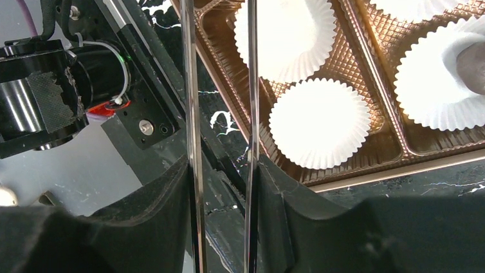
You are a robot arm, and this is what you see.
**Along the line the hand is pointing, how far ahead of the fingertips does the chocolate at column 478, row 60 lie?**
59 mm

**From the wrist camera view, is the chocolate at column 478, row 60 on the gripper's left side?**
no

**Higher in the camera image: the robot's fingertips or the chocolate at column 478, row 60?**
the chocolate at column 478, row 60

